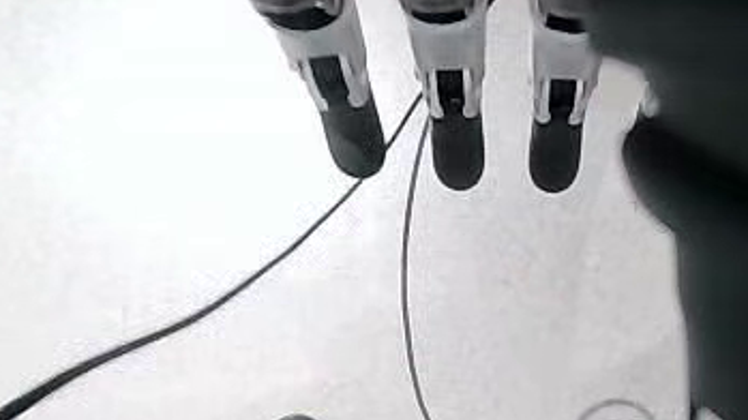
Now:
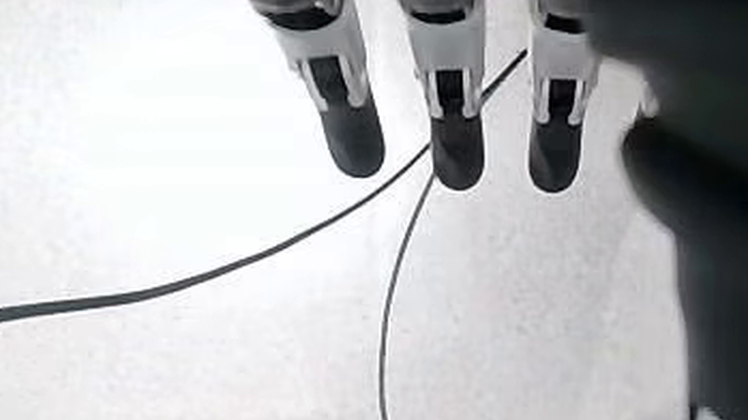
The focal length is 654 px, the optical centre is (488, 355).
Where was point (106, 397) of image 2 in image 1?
[114, 384]
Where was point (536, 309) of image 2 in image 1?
[520, 263]
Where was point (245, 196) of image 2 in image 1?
[225, 176]
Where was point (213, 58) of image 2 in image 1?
[178, 41]
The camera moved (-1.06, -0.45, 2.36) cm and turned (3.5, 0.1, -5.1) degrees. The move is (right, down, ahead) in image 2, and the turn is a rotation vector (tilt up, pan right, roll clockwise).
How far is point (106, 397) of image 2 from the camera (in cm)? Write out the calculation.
Same point in image 1: (114, 384)
Lens distortion: small
Without the rotation = (114, 384) rotated by (-3.5, -0.1, 5.1) degrees = (108, 391)
Parallax in y = 391 - 397 = -6 px, too small to triangulate
Estimated depth ≈ 62.2 cm
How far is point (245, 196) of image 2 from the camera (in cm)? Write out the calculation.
Same point in image 1: (225, 176)
Lens distortion: small
Without the rotation = (225, 176) rotated by (-3.5, -0.1, 5.1) degrees = (243, 196)
Parallax in x = 243 - 245 = -2 px, too small to triangulate
Estimated depth ≈ 63.2 cm
